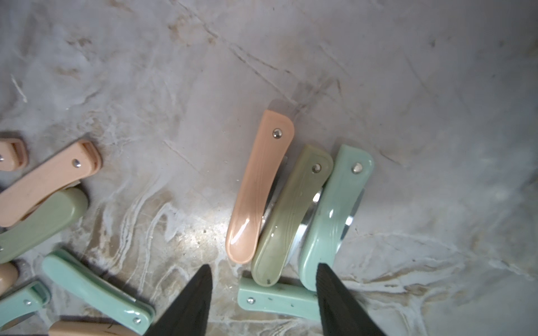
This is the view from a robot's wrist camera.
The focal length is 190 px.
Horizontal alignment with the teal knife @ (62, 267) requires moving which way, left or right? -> left
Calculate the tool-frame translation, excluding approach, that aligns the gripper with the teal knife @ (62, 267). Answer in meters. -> left by 0.16, down by 0.04
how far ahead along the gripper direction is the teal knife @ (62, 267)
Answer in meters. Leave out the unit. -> 0.03
